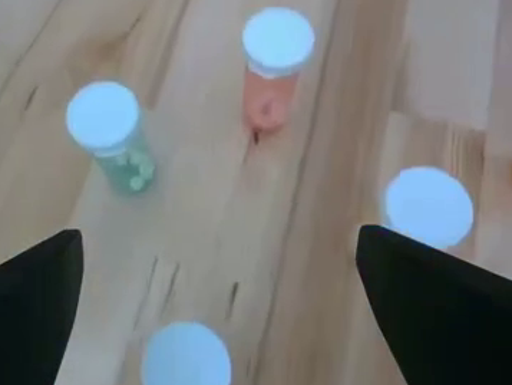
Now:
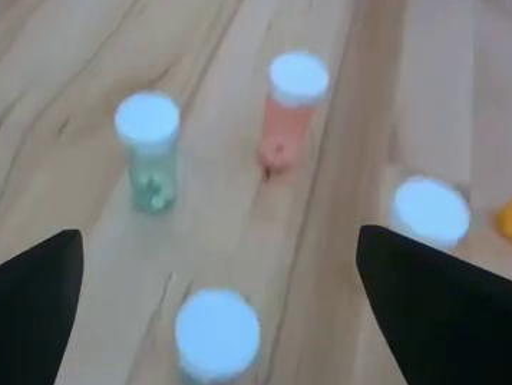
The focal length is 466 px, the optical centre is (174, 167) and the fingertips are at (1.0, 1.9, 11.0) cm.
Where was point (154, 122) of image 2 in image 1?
[112, 120]
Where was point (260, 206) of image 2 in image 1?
[248, 173]
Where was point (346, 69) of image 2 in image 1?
out of view
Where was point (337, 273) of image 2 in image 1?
[333, 241]
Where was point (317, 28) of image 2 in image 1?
out of view
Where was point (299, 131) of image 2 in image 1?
[285, 95]
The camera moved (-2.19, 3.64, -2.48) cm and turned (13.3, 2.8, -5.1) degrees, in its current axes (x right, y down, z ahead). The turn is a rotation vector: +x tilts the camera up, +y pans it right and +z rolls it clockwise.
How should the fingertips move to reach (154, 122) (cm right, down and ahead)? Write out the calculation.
Same point in image 1: (112, 120)
Lens distortion: small
Corrected for the turn = (112, 120) rotated by (-13.3, -2.8, 5.1) degrees = (88, 222)
Shift in y = 222 - 122 = 100 px
Pixels from centre = 222 - 167 = 55 px
Depth = (focal length * move down - pixels from centre * move ahead) / shift = (466 * 3.64 - 55 * (-2.48)) / 100 = (1696.24 - (-136.4)) / 100 = 1832.64 / 100 = 18.3 cm
Right of the camera = (x - centre x) * depth / focal length = (154 - 174) * 18.3 / 466 = -0.8 cm
Down from the camera = (y - centre y) * depth / focal length = (122 - 167) * 18.3 / 466 = -1.8 cm
From the fingertips = (right, down, depth) - fingertips = (-0.8, -1.8, 18.3) - (1.0, 1.9, 11.0) = (-1.8, -3.7, 7.3) cm
Is that point where the fingertips would close? no
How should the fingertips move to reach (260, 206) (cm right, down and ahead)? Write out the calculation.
Same point in image 1: (248, 173)
Lens distortion: small
Corrected for the turn = (248, 173) rotated by (-13.3, -2.8, 5.1) degrees = (221, 289)
Shift in y = 289 - 206 = 83 px
Pixels from centre = 289 - 167 = 122 px
Depth = (focal length * move down - pixels from centre * move ahead) / shift = (466 * 3.64 - 122 * (-2.48)) / 83 = (1696.24 - (-302.56)) / 83 = 1998.8 / 83 = 24.1 cm
Right of the camera = (x - centre x) * depth / focal length = (260 - 174) * 24.1 / 466 = 4.4 cm
Down from the camera = (y - centre y) * depth / focal length = (206 - 167) * 24.1 / 466 = 2.0 cm
From the fingertips = (right, down, depth) - fingertips = (4.4, 2.0, 24.1) - (1.0, 1.9, 11.0) = (3.4, 0.1, 13.1) cm
Is that point where the fingertips would close? no
